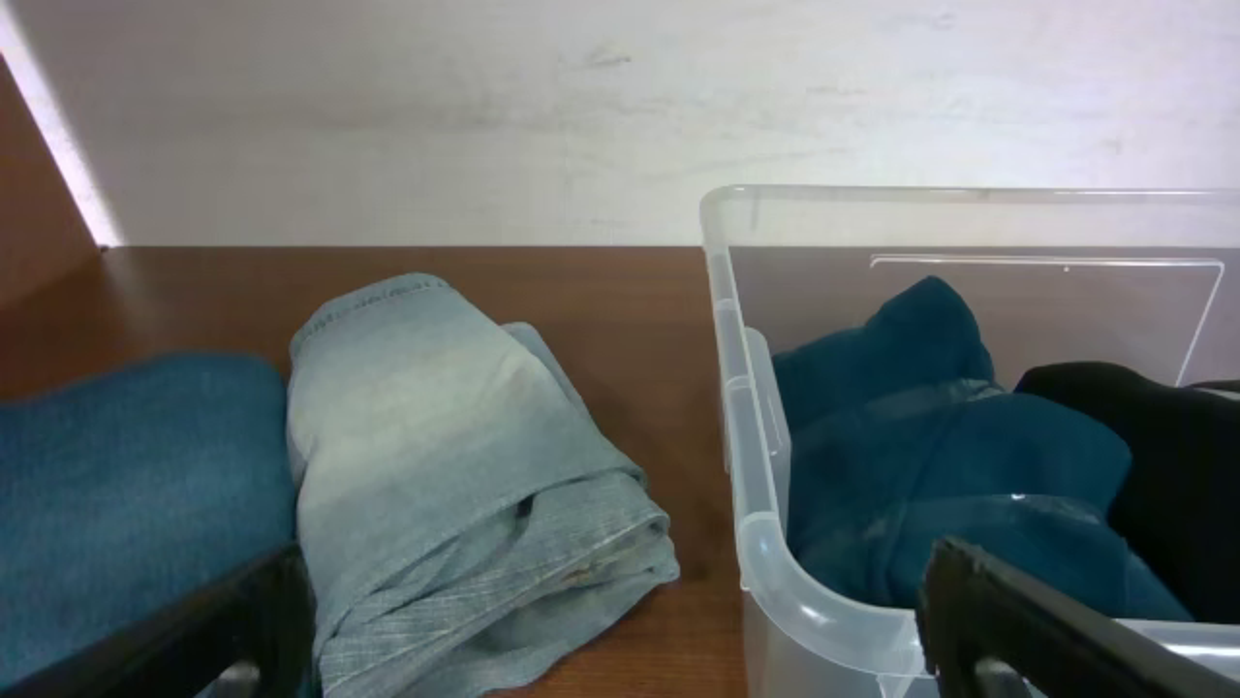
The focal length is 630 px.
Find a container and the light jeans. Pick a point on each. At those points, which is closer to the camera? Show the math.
Container: pixel (1087, 270), depth ~ 35.4 cm
Light jeans: pixel (485, 524), depth ~ 26.0 cm
Comparison: 26.0 < 35.4
Closer to the camera: light jeans
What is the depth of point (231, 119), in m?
0.573
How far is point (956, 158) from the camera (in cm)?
56.9
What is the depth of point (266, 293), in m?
0.548
